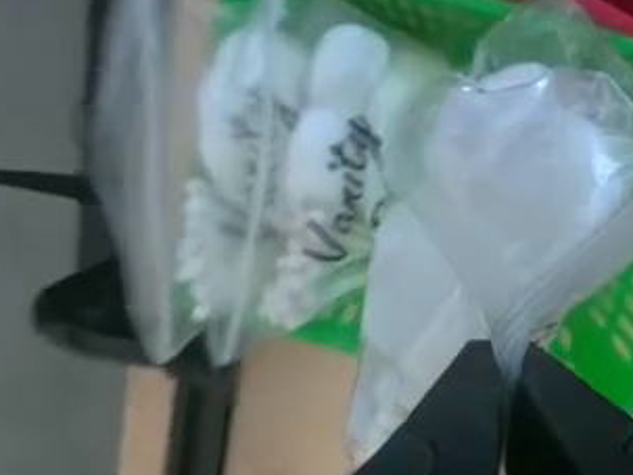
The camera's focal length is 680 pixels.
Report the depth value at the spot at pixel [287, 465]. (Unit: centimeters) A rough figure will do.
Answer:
It's about 29 centimeters away.
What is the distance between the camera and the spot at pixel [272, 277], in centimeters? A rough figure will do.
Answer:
About 20 centimeters from the camera.
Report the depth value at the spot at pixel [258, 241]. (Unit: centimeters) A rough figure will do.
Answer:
Around 19 centimeters.
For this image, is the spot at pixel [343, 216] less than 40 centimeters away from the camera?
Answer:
Yes.
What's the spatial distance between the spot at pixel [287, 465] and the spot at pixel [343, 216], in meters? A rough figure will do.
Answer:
Around 0.15 meters.
